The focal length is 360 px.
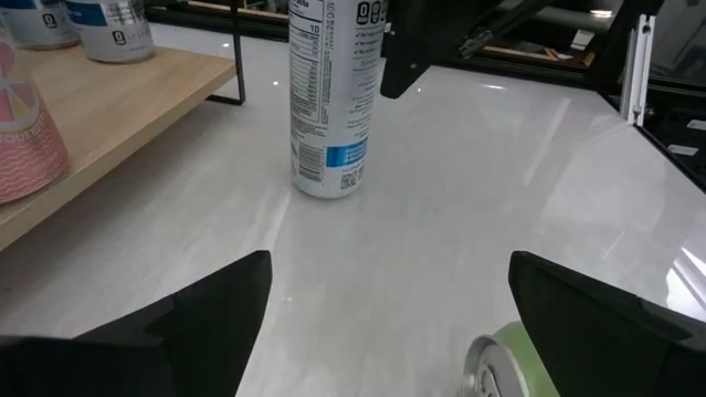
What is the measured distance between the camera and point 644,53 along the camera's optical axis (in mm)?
472

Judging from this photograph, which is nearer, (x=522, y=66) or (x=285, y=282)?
(x=285, y=282)

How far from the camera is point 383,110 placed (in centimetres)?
40.8

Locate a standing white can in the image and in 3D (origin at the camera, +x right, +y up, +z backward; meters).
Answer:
(326,94), at (-0.016, 0.061, -0.210)

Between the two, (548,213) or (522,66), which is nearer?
(548,213)

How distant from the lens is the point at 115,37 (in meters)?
0.301

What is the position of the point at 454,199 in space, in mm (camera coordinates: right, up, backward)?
(83, -1, -292)

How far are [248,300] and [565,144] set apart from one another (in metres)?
0.411

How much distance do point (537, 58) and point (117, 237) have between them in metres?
0.621

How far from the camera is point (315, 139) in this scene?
0.758 feet

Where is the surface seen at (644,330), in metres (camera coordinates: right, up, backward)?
(0.051, -0.023, -0.061)

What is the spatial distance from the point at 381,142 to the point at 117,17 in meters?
0.248

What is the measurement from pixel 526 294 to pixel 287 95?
0.365m

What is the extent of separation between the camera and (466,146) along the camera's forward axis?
365mm

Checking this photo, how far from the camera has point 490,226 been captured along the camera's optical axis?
0.272 m

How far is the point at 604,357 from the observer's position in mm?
70

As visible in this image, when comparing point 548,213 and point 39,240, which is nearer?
point 39,240

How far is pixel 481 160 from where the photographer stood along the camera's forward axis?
1.136 ft
